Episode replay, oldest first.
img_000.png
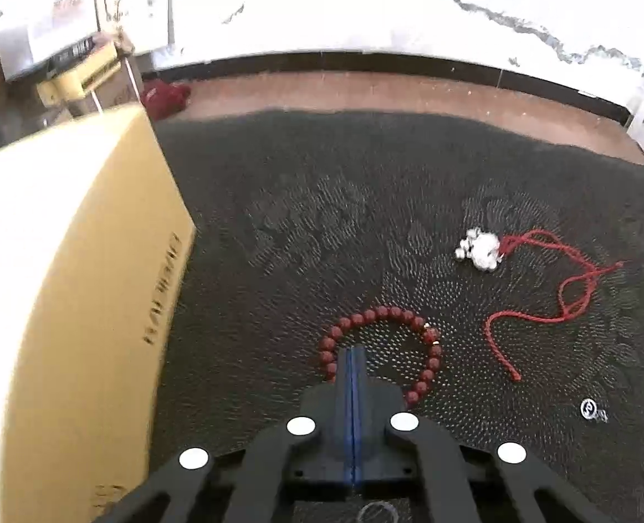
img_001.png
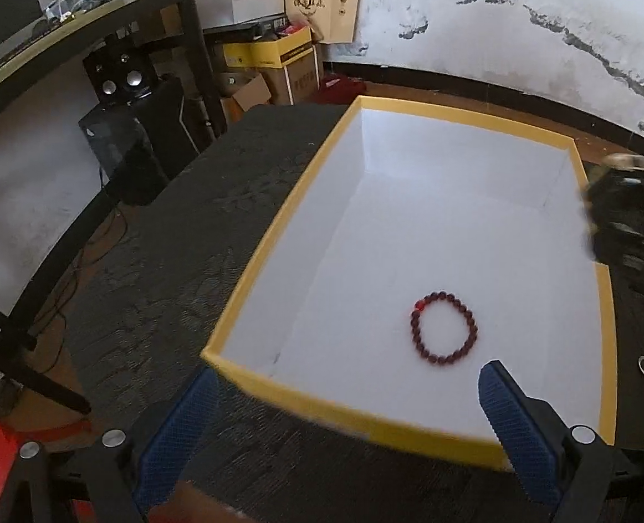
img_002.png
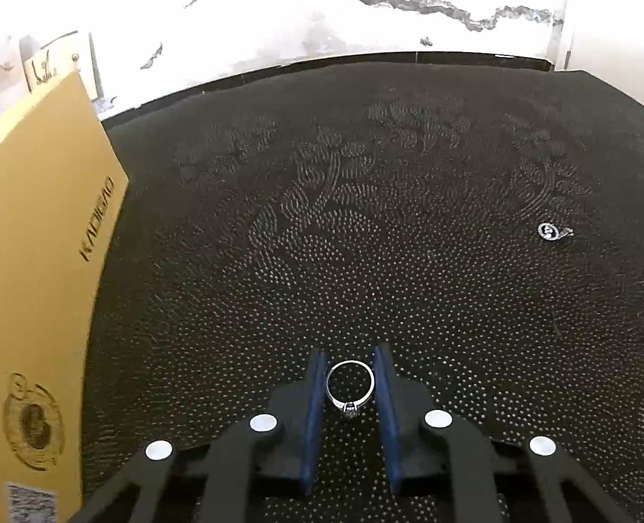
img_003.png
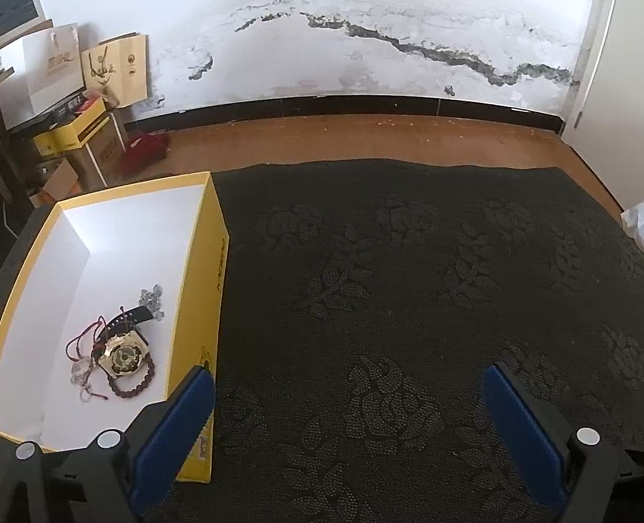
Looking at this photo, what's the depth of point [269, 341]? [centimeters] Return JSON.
{"value_cm": 34.5}
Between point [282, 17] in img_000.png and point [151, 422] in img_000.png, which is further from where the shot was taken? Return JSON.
{"value": "point [282, 17] in img_000.png"}
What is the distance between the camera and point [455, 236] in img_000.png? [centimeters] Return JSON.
{"value_cm": 22.8}
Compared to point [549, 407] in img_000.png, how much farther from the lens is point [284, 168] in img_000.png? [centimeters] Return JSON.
{"value_cm": 12.2}
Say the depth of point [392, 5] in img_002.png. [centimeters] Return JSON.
{"value_cm": 113.9}
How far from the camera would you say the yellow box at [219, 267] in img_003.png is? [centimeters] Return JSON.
{"value_cm": 37.8}
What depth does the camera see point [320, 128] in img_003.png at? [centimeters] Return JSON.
{"value_cm": 150.8}
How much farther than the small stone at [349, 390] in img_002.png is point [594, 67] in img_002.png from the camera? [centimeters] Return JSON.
{"value_cm": 89.0}
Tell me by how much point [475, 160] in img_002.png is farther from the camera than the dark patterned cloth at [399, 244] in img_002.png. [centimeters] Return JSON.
{"value_cm": 4.0}
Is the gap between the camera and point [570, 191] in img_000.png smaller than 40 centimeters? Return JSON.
{"value": true}
